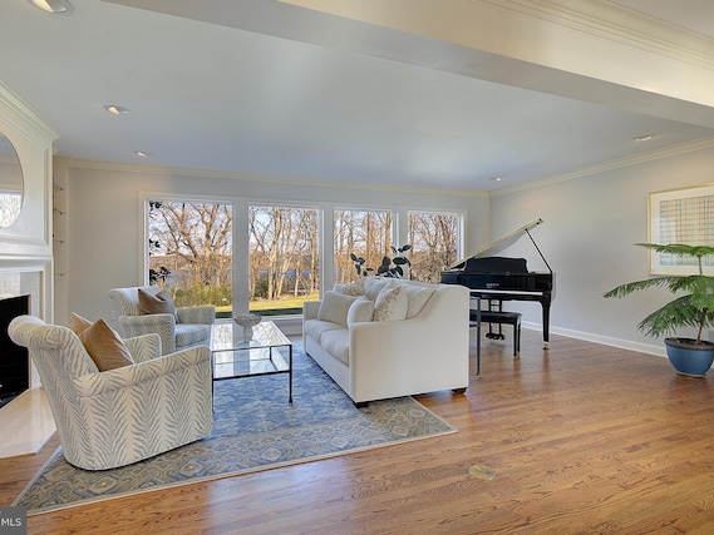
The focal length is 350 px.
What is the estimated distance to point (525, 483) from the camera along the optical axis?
1.93 metres

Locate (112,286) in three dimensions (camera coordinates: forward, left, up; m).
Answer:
(4.54, 3.28, -0.25)

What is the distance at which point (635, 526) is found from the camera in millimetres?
1645

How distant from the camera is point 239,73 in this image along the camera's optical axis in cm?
239

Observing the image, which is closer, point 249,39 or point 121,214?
point 249,39

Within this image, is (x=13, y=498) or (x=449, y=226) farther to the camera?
(x=449, y=226)

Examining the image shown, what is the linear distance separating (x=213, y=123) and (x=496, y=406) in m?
3.54

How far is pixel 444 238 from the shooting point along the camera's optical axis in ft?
22.2

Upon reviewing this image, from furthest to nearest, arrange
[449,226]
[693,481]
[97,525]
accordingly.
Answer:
[449,226] > [693,481] > [97,525]

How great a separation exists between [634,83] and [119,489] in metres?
3.56

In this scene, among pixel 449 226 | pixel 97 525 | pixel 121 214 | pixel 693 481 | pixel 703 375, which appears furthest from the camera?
pixel 449 226

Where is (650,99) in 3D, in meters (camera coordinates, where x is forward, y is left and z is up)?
(2.19, -1.75, 1.01)

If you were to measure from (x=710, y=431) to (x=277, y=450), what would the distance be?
2965 millimetres

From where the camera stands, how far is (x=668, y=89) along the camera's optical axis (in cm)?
214

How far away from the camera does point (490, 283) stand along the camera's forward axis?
4.90 meters

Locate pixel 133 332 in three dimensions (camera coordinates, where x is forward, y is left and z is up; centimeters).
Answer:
(349, 230, -67)

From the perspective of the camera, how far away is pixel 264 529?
61.3 inches

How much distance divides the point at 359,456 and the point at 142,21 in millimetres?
2761

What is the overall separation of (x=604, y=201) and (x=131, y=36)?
221 inches

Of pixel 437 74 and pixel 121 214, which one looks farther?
pixel 121 214

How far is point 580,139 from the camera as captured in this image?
12.8 ft

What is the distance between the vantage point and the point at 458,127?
3443mm

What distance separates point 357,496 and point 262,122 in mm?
3036
